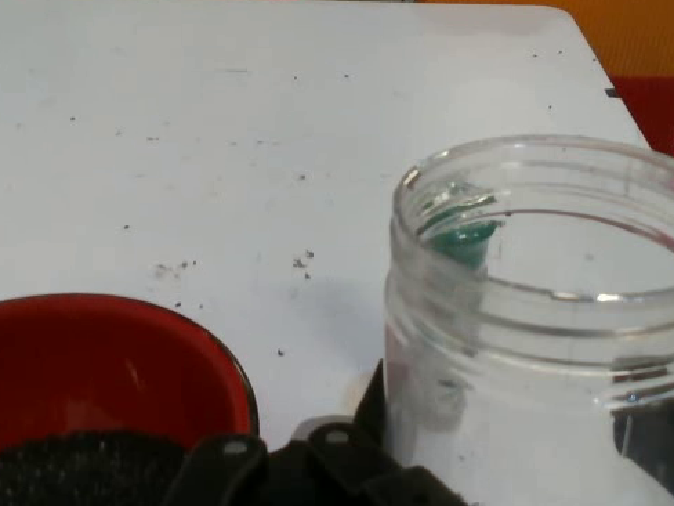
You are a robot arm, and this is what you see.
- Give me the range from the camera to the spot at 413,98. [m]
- About 0.623 m
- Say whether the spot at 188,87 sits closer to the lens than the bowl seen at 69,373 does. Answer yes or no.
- No
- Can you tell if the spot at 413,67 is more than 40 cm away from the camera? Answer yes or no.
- Yes
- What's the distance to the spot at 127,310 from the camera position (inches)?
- About 13.1 in
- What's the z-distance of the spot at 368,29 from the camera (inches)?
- About 28.8 in
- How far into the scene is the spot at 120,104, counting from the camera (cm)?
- About 60.8 cm
